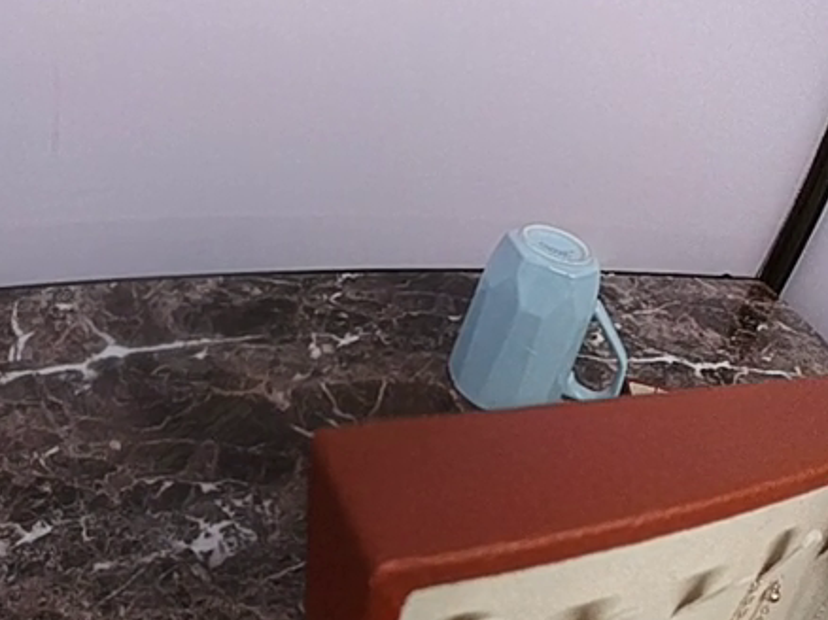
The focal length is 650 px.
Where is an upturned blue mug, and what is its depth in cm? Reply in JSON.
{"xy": [526, 318], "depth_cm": 37.2}
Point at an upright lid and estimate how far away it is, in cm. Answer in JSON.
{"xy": [585, 469], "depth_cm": 7.4}
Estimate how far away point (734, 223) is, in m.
0.66
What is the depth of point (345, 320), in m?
0.48
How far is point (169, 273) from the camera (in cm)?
51.6
